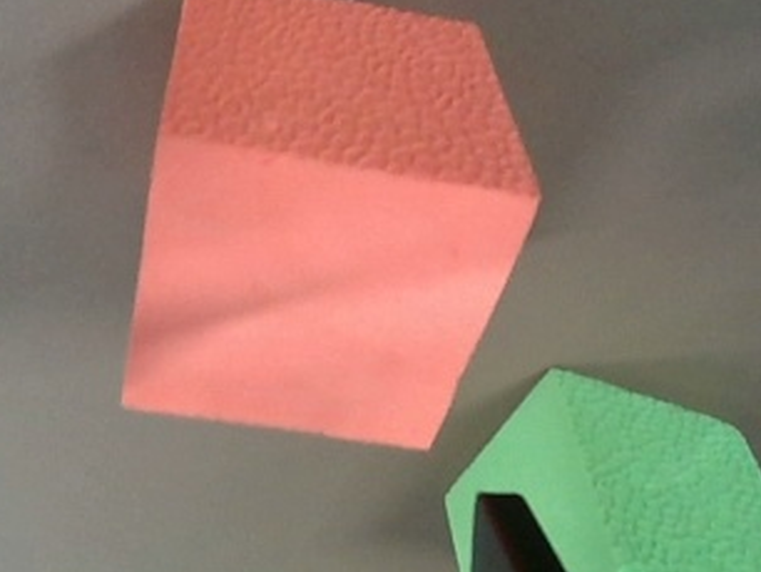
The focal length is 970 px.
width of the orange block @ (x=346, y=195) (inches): 2
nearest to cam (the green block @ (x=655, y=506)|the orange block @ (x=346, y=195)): orange block
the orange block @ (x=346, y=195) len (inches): 3
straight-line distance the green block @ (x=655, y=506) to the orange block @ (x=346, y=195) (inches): 5
